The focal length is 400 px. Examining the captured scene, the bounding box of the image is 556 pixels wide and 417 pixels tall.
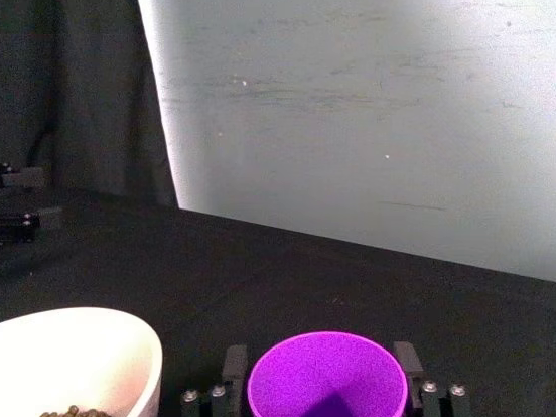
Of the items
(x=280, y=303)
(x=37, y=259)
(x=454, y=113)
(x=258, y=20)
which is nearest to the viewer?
(x=280, y=303)

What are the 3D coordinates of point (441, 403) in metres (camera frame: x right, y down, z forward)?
(0.056, 0.066, 0.131)

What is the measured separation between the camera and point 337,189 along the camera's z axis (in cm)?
80.6

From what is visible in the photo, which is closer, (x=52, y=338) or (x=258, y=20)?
(x=52, y=338)

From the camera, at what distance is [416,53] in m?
0.64

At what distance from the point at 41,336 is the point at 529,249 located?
0.69 metres

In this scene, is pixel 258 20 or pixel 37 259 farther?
pixel 258 20

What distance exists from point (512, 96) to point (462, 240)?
0.26 metres

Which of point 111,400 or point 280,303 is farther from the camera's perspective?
point 280,303

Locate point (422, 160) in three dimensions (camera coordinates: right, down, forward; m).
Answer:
(0.256, -0.085, 0.692)

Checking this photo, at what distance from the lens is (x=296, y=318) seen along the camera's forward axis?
347 millimetres

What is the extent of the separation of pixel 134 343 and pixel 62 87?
78.9 cm

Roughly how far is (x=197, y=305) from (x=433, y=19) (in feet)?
1.83

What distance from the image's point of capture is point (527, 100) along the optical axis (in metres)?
0.58

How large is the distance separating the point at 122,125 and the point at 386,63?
0.59 m

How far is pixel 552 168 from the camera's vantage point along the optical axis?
586 mm

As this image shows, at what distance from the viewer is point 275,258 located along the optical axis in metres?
0.45

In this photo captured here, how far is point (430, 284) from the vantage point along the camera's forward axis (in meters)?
0.38

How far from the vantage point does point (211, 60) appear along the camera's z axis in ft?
2.91

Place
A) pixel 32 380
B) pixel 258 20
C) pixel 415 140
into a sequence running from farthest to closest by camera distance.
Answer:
pixel 258 20
pixel 415 140
pixel 32 380

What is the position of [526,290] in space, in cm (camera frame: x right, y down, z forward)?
(23.1, 7.6, 35.8)

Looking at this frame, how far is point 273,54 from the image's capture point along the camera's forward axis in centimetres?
79.4

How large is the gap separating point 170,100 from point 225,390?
951 mm
